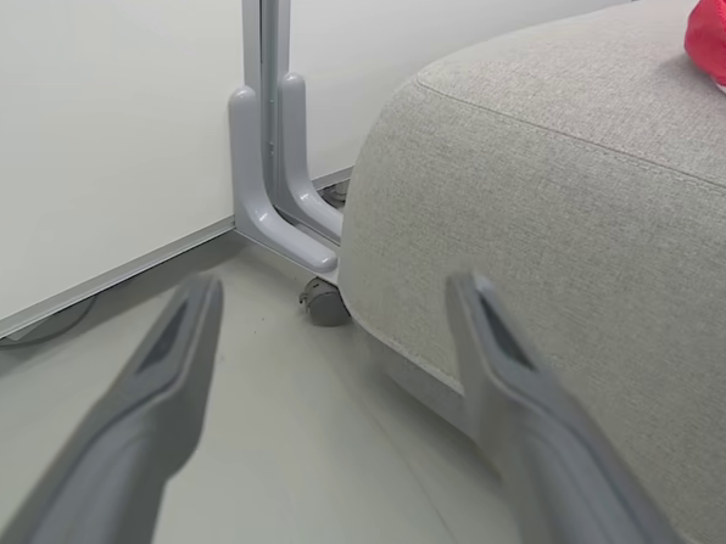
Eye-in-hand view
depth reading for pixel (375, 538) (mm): 507
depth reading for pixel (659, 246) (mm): 334
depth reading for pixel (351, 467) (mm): 561
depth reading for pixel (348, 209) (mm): 520
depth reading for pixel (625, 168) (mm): 347
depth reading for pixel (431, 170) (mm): 427
